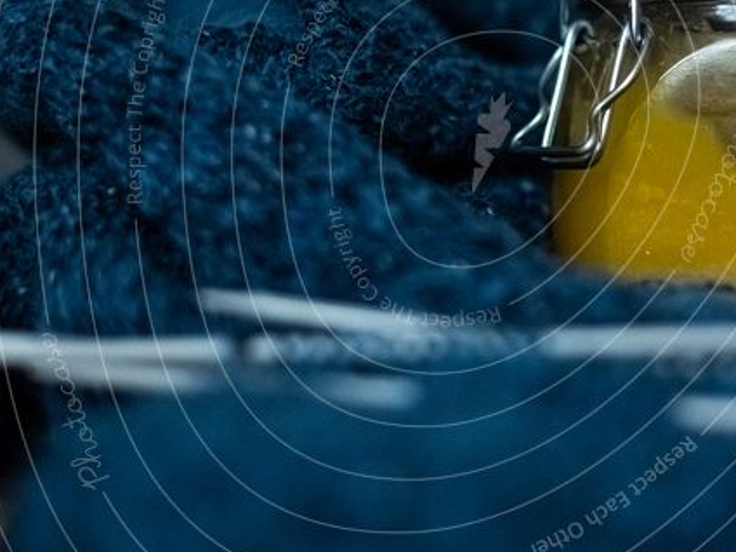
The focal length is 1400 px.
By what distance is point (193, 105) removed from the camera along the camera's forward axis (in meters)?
0.26

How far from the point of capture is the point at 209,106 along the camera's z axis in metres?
0.26

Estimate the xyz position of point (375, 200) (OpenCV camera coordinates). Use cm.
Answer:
(0, -1, 26)

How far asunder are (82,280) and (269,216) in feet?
0.12

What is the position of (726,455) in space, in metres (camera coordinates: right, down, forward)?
(0.06, 0.03, 0.23)

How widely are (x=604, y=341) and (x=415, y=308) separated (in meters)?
0.03

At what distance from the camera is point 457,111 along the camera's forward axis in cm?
30

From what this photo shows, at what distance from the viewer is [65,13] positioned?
27cm

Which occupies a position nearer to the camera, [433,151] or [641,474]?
[641,474]

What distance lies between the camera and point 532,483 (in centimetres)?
22

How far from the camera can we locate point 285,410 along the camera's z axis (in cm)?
24

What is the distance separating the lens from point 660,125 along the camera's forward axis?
0.86 ft

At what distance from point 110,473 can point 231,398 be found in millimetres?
23

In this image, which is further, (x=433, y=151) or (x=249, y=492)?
(x=433, y=151)

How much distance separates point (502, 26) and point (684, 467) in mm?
144

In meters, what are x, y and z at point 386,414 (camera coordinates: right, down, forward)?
(0.00, 0.02, 0.23)

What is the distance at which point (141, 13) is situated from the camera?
28 cm

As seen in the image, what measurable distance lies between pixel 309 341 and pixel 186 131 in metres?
0.04

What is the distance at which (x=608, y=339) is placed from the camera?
0.23 meters

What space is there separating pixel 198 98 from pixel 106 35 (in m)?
0.02
